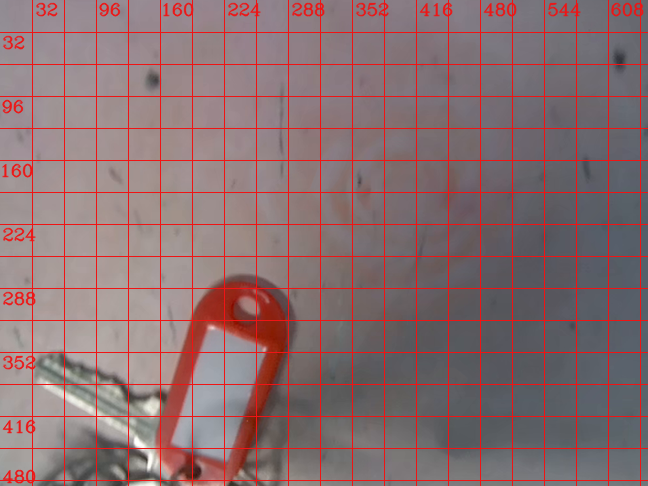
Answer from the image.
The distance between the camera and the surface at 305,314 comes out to 4.0 inches.
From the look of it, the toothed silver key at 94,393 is 4.1 inches from the camera.
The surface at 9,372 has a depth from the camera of 4.1 inches.
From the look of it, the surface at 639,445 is 4.3 inches from the camera.
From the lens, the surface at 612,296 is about 4.1 inches away.
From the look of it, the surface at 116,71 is 3.7 inches from the camera.
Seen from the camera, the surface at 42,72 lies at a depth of 3.7 inches.
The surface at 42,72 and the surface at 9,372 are 2.6 inches apart.
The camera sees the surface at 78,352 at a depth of 4.1 inches.
